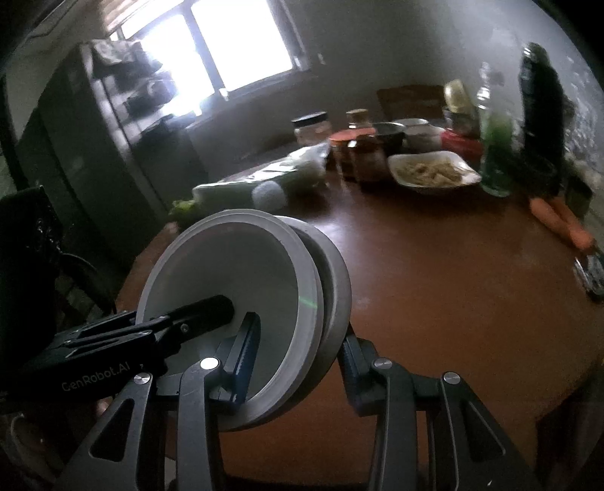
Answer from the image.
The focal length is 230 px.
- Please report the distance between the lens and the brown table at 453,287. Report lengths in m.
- Depth: 0.214 m.
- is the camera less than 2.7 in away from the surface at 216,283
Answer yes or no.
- no
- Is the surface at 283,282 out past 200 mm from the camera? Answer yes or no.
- no
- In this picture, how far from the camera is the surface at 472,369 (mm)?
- It's 147 mm away.
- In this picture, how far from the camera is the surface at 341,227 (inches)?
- Looks like 14.0 in.
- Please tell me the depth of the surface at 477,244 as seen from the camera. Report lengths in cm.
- Estimated at 24.1 cm.
